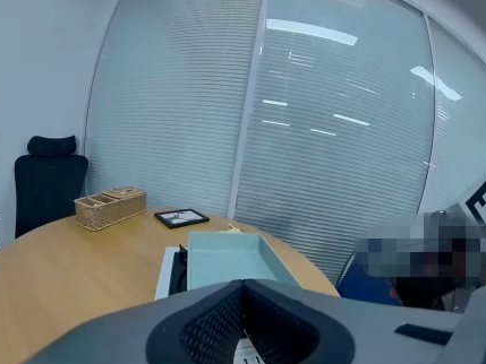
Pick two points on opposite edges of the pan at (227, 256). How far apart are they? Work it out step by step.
Actual size ≈ 17.0 cm
Opposite edges: (188, 261), (276, 256)
Size in pixels = √((276 − 188)² + (261 − 256)²) = 88 px
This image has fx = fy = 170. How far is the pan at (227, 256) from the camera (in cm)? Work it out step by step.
Depth = focal length × actual size / size in pixels = 170 × 17.0 / 88 = 32.8 cm
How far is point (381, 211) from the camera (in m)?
0.757
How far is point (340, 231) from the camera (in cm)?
80.7
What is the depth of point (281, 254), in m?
0.547
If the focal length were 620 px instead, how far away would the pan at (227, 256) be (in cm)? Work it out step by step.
Depth = focal length × actual size / size in pixels = 620 × 17.0 / 88 = 119.8 cm
